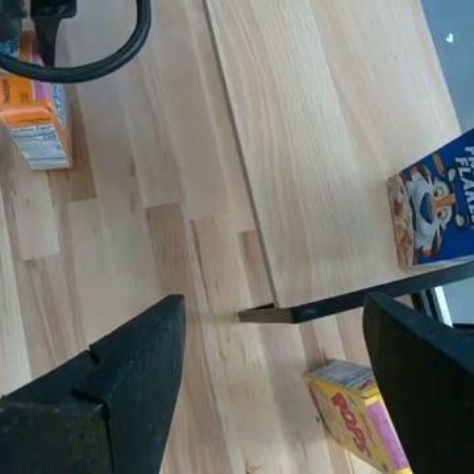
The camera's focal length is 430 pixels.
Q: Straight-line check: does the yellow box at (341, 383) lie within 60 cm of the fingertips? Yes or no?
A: yes
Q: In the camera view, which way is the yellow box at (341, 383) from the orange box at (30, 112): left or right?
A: right
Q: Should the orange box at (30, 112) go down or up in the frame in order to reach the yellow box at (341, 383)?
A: down
